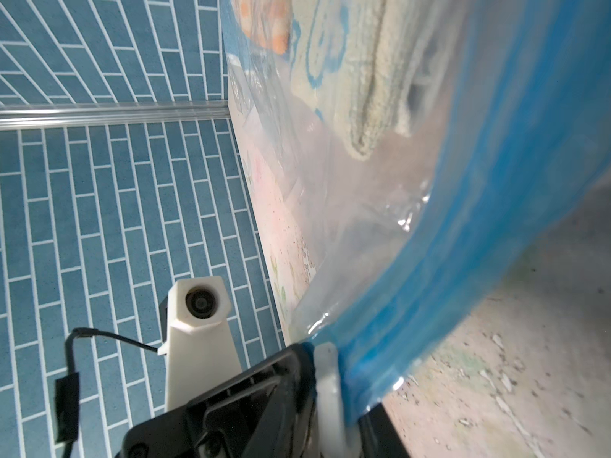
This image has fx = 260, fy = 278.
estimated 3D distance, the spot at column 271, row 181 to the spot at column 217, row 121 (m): 0.443
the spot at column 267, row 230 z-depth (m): 0.549
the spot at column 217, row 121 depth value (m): 0.758
